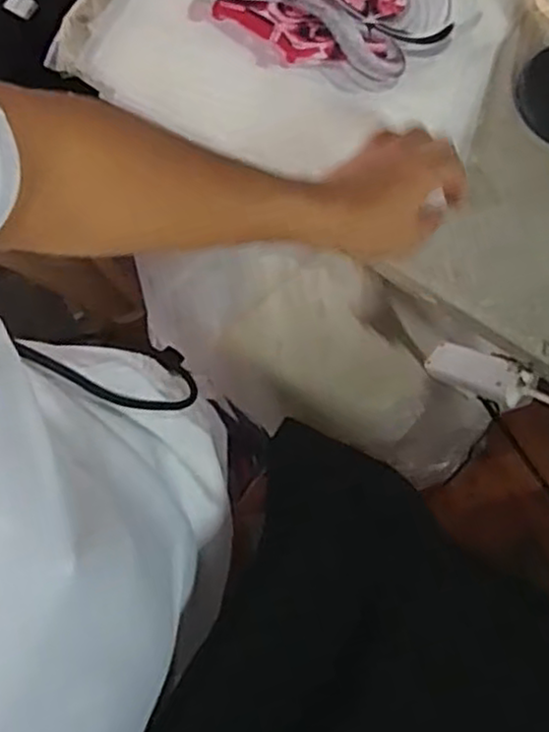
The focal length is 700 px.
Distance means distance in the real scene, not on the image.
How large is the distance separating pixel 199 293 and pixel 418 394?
1.118 ft

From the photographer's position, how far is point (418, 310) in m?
0.90

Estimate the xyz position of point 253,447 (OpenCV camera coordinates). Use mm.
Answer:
(-15, 69, 684)

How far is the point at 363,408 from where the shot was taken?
961 mm

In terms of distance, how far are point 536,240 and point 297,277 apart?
0.36 meters

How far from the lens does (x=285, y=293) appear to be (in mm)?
903

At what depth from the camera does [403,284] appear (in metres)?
0.61

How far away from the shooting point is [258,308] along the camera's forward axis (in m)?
0.90

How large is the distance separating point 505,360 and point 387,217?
0.27m

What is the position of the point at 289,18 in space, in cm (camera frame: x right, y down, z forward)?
(1.7, -34.4, 64.3)

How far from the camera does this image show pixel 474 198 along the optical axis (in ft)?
2.02

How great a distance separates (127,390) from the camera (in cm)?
44.6

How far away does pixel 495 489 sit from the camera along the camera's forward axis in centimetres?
130.3

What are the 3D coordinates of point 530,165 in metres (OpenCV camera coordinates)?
(0.241, -0.188, 0.612)

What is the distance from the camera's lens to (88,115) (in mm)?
374
